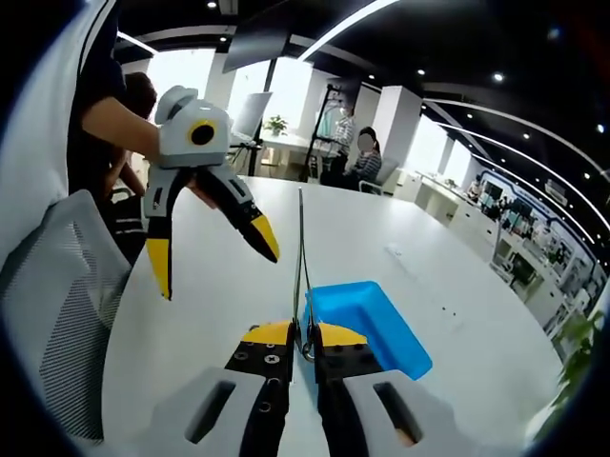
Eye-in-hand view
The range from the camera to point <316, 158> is 2.27 m.
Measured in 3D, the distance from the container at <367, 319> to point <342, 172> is 2.26 m.
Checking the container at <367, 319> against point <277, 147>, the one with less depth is the container at <367, 319>.
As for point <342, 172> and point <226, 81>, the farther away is point <226, 81>.
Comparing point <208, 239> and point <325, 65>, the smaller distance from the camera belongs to point <208, 239>.
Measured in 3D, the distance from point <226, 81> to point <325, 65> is 2.12 m.
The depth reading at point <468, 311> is 0.34 m.
